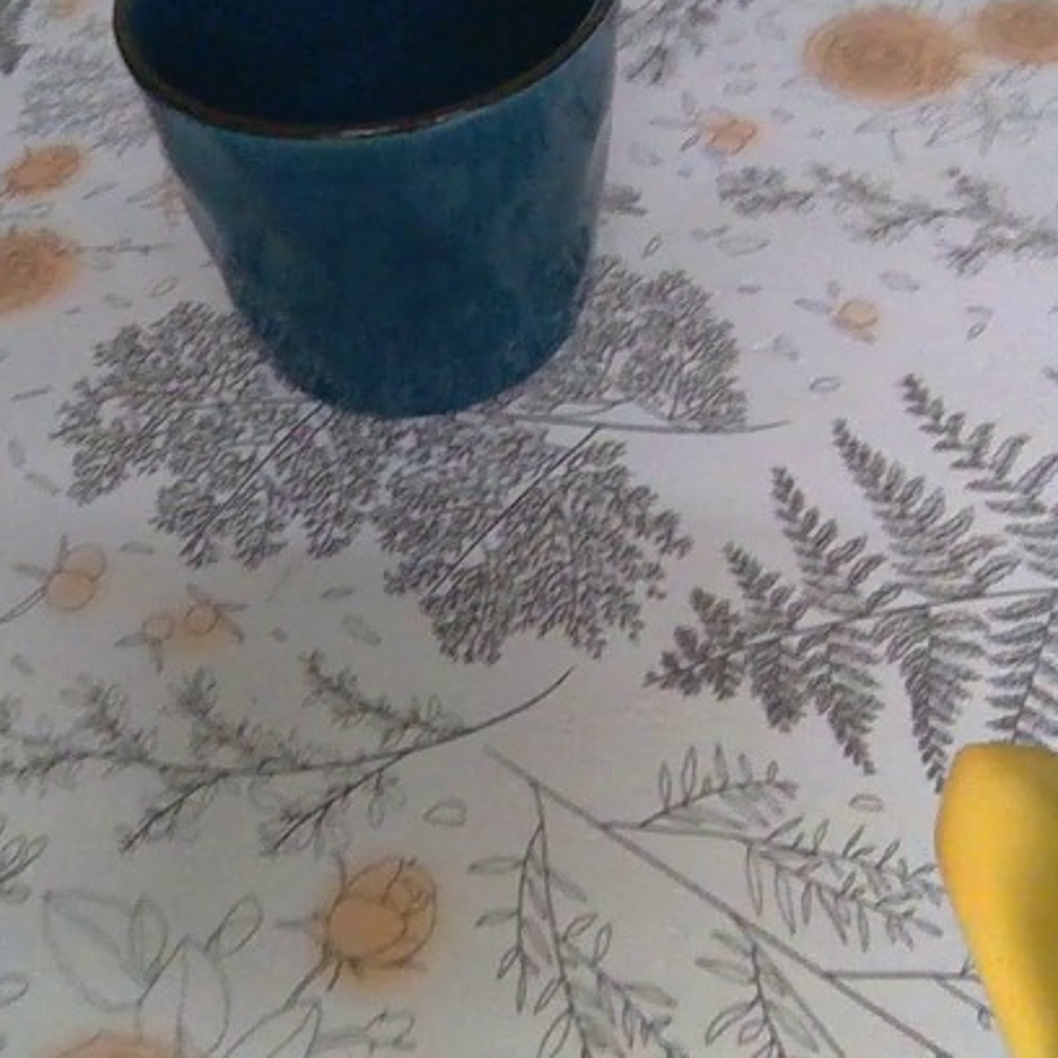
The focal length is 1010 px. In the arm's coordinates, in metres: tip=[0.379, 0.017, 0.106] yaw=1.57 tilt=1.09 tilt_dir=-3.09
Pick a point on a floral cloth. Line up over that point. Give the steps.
Floral cloth: pixel (527, 722)
Going straight down, the gripper lands at: (489, 964)
Gap right in the picture ≈ 0.009 m
Gap up in the picture ≈ 0.040 m
Picture right, in the arm's axes = (cos(yaw), sin(yaw)) = (cos(1.57), sin(1.57)) = (0.001, 1.000)
Picture up, in the arm's axes = (-sin(yaw), cos(yaw)) = (-1.000, 0.001)
Move = gap right × picture right + gap up × picture up = 0.009 × (0.001, 1.000) + 0.040 × (-1.000, 0.001) = (-0.040, 0.009) m
Goal = tip + move = (0.379, 0.017) + (-0.040, 0.009) = (0.339, 0.026) m
Distance to move = √((-0.040)² + 0.009²) = 0.041 m
Already lined up (within 0.02 m)? 0.041 ≥ 0.02, so no
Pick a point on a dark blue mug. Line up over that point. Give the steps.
Dark blue mug: pixel (366, 27)
Going straight down, the gripper lands at: (489, 964)
Gap right in the picture ≈ -0.015 m
Gap up in the picture ≈ 0.182 m
Picture right, in the arm's axes = (cos(yaw), sin(yaw)) = (cos(1.57), sin(1.57)) = (0.001, 1.000)
Picture up, in the arm's axes = (-sin(yaw), cos(yaw)) = (-1.000, 0.001)
Move = gap right × picture right + gap up × picture up = -0.015 × (0.001, 1.000) + 0.182 × (-1.000, 0.001) = (-0.182, -0.015) m
Goal = tip + move = (0.379, 0.017) + (-0.182, -0.015) = (0.197, 0.002) m
Distance to move = √((-0.182)² + (-0.015)²) = 0.183 m
Already lined up (within 0.02 m)? 0.183 ≥ 0.02, so no
